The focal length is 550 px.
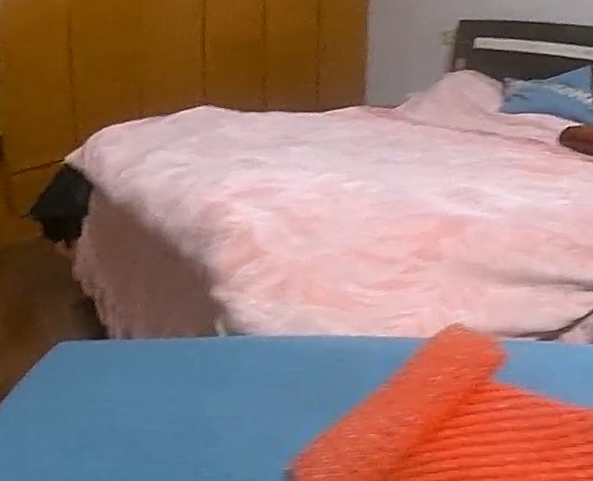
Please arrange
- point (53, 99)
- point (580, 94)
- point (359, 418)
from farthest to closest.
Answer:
point (53, 99)
point (580, 94)
point (359, 418)

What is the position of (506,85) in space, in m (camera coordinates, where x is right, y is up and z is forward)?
(0.924, 0.768, 2.339)

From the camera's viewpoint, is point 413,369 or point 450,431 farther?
point 413,369

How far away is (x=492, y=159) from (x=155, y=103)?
7.252 ft

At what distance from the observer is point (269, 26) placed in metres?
3.16

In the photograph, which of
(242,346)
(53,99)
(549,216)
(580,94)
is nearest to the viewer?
(242,346)

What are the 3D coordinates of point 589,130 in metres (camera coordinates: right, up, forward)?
(0.881, 0.395, 1.515)

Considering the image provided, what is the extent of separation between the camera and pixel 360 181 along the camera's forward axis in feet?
2.49

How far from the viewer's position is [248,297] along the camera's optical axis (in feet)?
1.86

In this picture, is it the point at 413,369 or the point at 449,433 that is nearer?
the point at 449,433

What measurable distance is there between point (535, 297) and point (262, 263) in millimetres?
356

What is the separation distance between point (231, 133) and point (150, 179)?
2.007ft

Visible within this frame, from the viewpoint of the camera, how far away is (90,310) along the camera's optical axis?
1830 millimetres

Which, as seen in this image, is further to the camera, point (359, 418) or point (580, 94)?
point (580, 94)

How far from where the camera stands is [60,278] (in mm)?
2173

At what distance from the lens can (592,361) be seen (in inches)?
15.78

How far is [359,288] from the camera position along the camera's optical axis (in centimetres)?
58.3

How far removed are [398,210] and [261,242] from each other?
0.640 ft

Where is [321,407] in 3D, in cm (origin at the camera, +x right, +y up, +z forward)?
(1.7, -11.5, 36.4)

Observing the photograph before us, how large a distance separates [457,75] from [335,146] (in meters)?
1.50

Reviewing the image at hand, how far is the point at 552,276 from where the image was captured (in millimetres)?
684

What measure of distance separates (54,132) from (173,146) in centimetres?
178.4

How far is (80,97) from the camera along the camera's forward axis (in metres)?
2.72
